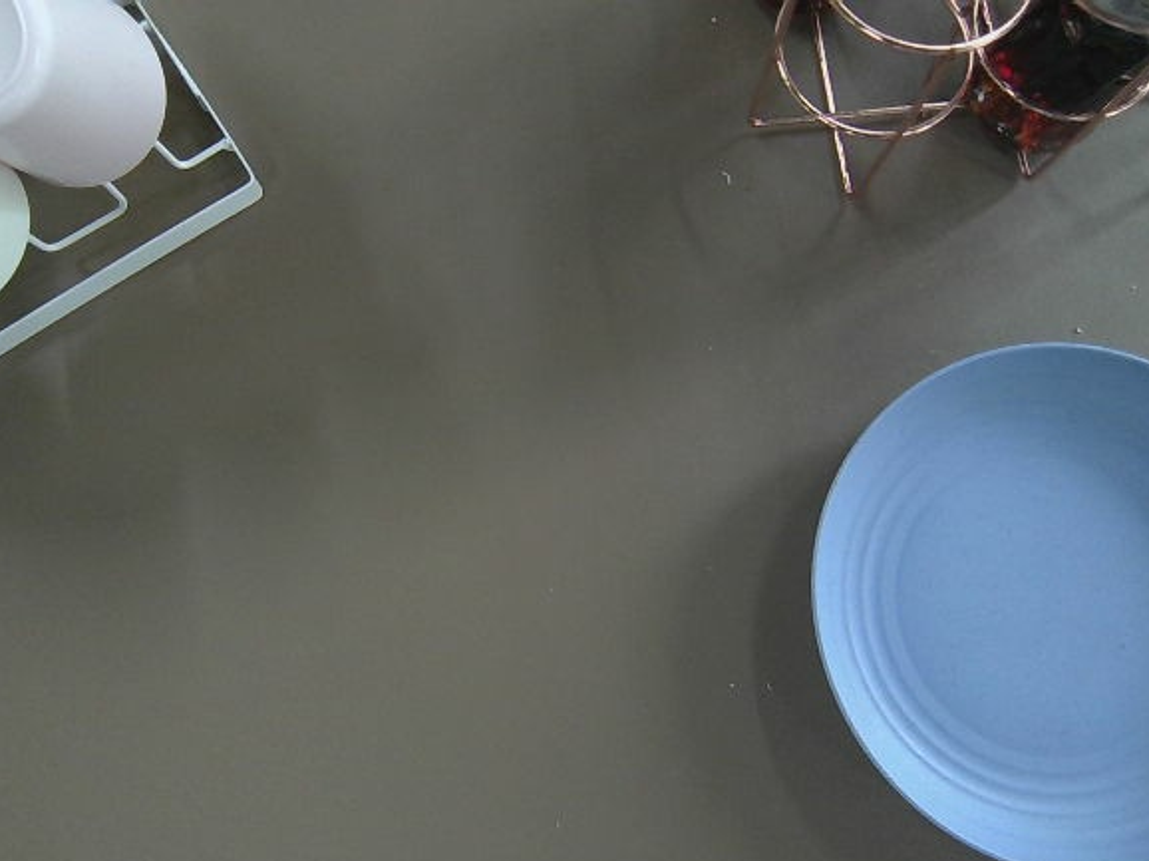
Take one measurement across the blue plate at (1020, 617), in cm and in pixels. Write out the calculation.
Physical span ≈ 21.6 cm
Edge pixels: (999, 348), (999, 860)
Apparent span = 860 - 348 = 512 px
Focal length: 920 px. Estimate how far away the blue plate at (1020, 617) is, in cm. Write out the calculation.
Distance from the camera = focal length · physical span / apparent span = 920 · 21.6 / 512 = 38.8 cm
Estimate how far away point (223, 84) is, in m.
0.46
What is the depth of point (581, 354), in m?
0.43
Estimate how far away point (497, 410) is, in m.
0.43
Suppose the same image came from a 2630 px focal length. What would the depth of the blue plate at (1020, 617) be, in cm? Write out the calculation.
Distance from the camera = focal length · physical span / apparent span = 2630 · 21.6 / 512 = 111.0 cm
